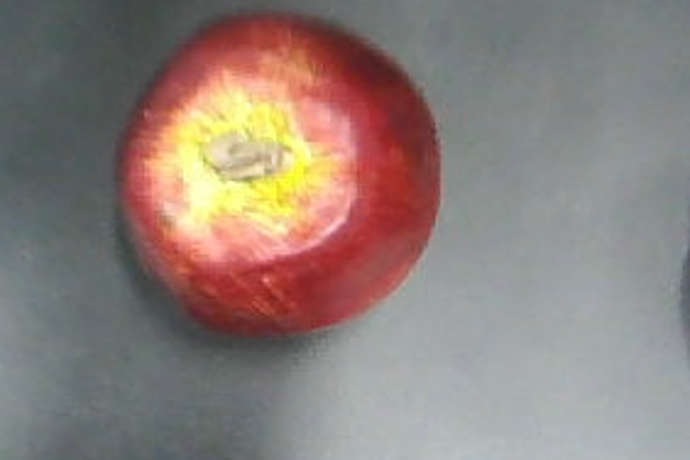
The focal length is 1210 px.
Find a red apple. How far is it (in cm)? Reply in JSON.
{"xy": [280, 155], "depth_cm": 24.7}
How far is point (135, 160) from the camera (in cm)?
25.3
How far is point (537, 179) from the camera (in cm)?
32.2
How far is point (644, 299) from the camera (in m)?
0.320
